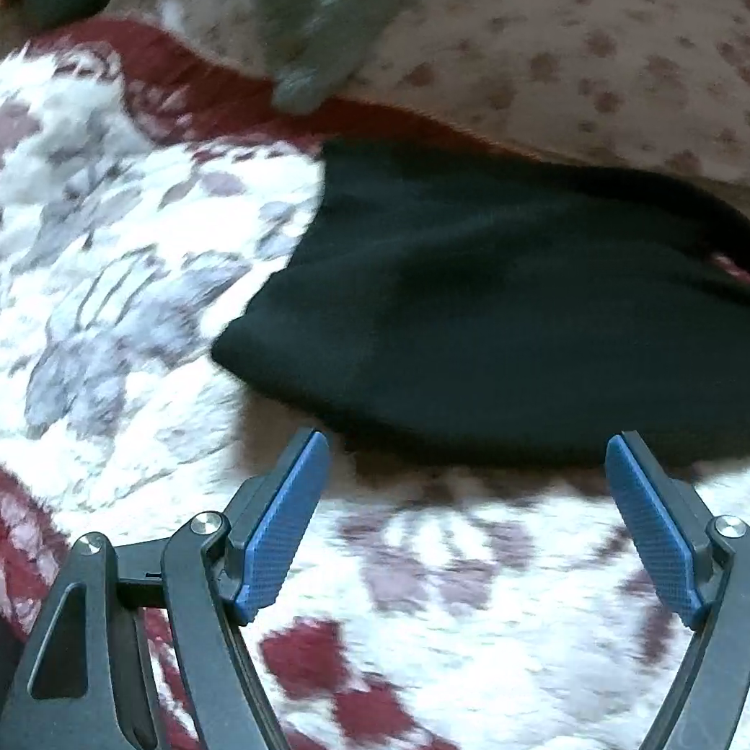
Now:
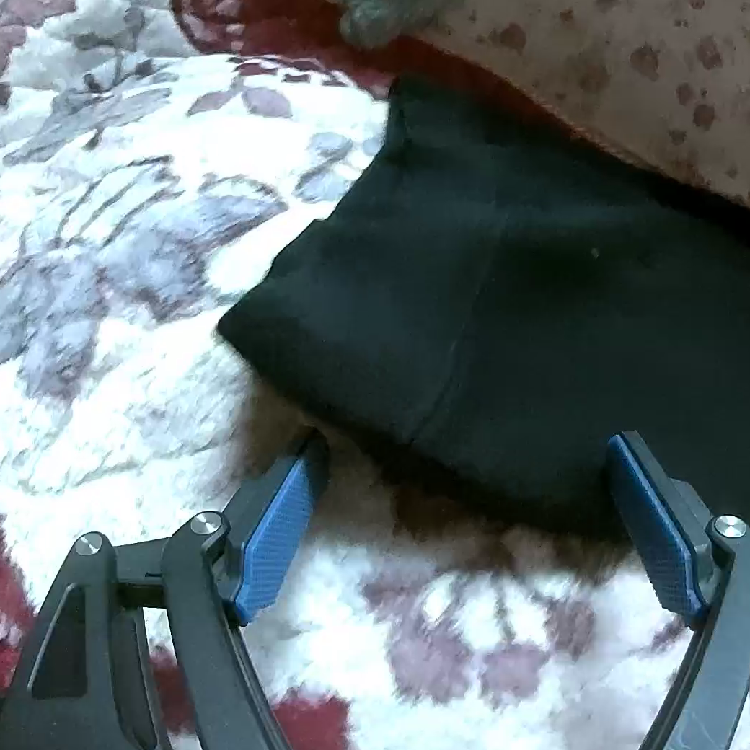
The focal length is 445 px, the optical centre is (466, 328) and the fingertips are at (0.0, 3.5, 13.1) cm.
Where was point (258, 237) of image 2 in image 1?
[232, 294]
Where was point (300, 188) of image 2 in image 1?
[259, 251]
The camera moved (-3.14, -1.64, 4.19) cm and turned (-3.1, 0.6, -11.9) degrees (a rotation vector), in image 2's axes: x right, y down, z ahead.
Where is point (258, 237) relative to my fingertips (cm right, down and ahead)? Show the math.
Same point in image 1: (232, 294)
Lens distortion: too large to triangulate
Depth by eye ~ 15.1 cm
Right of the camera ~ -7.8 cm
Down from the camera ~ -3.4 cm
From the fingertips = (right, down, depth) - fingertips = (-7.8, -3.4, 15.1) - (0.0, 3.5, 13.1) = (-7.8, -6.9, 2.0) cm
Between the fingers? no
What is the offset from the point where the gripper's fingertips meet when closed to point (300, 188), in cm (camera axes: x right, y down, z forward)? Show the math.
Same point in image 1: (259, 251)
Lens distortion: too large to triangulate
Depth by eye ~ 17.5 cm
Right of the camera ~ -7.1 cm
Down from the camera ~ -6.0 cm
From the fingertips = (right, down, depth) - fingertips = (-7.1, -6.0, 17.5) - (0.0, 3.5, 13.1) = (-7.1, -9.5, 4.4) cm
Between the fingers? no
